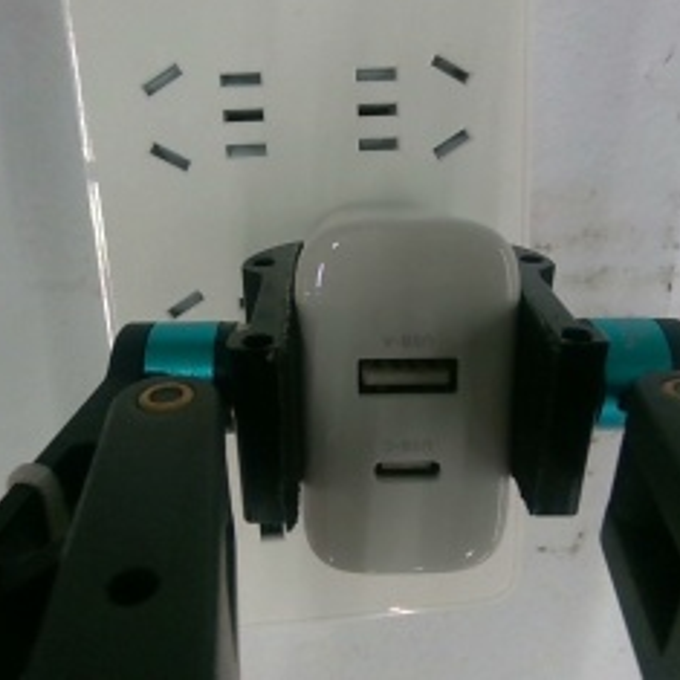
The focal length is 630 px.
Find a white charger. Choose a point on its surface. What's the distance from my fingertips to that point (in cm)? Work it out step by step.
Where the fingertips would meet: at (390, 368), depth ≈ 11.2 cm
White charger: at (406, 276), depth ≈ 9.2 cm
Ahead = object depth - fingertip depth = 9.2 - 11.2 = -2.0 cm
Right of the fingertips ≈ 0.1 cm
Down from the fingertips ≈ -1.5 cm
Straight-line distance = √(ahead² + right² + down²) = √((-2.0)² + 0.1² + (-1.5)²) = 2.5 cm
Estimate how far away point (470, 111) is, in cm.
12.0
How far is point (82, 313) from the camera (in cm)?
15.2
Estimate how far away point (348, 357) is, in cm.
9.5
